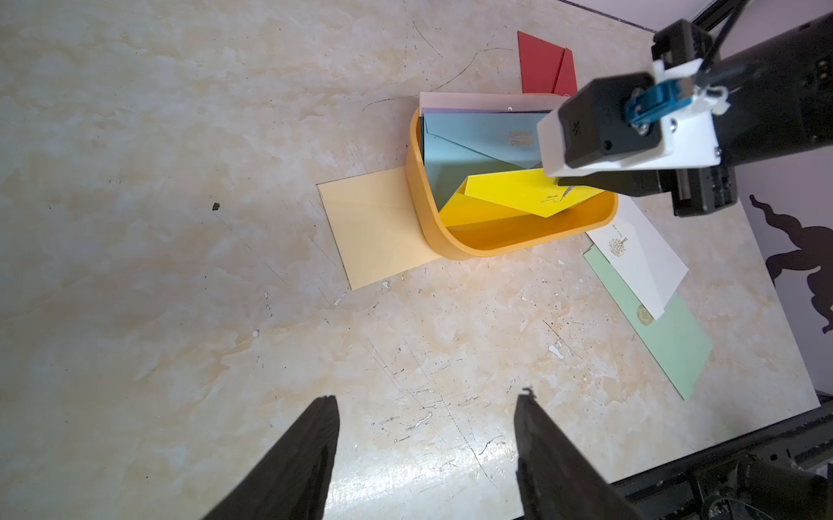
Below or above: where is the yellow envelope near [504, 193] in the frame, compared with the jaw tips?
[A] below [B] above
B
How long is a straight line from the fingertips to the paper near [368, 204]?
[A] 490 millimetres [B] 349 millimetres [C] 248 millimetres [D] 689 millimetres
C
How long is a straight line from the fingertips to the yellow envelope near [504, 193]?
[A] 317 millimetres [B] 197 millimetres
B
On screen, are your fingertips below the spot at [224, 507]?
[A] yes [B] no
B
